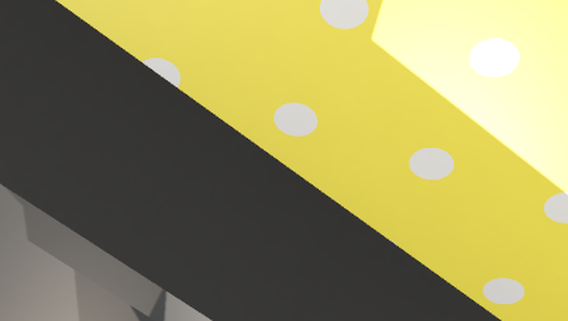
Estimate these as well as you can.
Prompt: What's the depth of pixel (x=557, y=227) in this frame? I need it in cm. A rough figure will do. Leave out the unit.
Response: 9

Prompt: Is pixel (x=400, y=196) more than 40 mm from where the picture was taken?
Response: yes

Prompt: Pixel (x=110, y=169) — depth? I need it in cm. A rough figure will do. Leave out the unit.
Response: 7

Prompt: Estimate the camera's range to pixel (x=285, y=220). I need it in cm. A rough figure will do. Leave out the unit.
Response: 8

